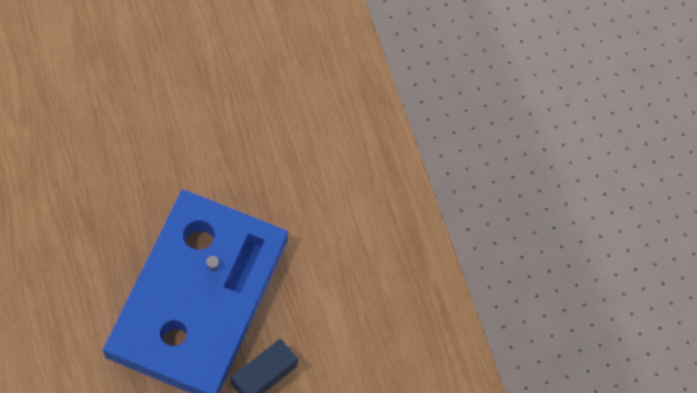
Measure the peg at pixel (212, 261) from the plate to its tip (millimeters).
11
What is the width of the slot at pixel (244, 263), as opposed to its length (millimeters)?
17
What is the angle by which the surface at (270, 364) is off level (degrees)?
0
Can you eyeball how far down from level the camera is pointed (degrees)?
65
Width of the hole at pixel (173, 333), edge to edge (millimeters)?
25
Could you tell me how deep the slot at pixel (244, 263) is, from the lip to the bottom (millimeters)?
21
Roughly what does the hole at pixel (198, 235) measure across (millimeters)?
30
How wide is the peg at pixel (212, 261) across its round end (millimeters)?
12
